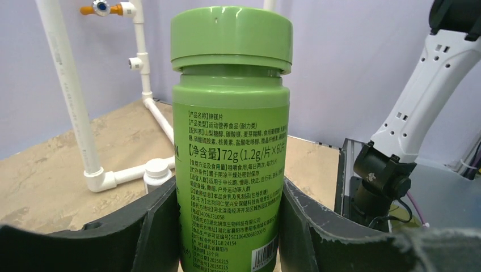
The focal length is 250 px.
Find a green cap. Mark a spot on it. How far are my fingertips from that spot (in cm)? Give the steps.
Where the fingertips would meet: pixel (231, 177), depth ≈ 14.8 cm
Green cap: pixel (221, 35), depth ≈ 7.7 cm
Forward = object depth - fingertip depth = 7.7 - 14.8 = -7.1 cm
Right of the fingertips ≈ 0.0 cm
Down from the fingertips ≈ -5.7 cm
Straight-line distance = sqrt(forward^2 + right^2 + down^2) = sqrt((-7.1)^2 + 0.0^2 + (-5.7)^2) = 9.1 cm
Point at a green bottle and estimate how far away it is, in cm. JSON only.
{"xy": [231, 46], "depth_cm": 7.8}
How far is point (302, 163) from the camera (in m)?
0.627
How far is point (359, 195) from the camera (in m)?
0.465
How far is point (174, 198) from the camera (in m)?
0.110
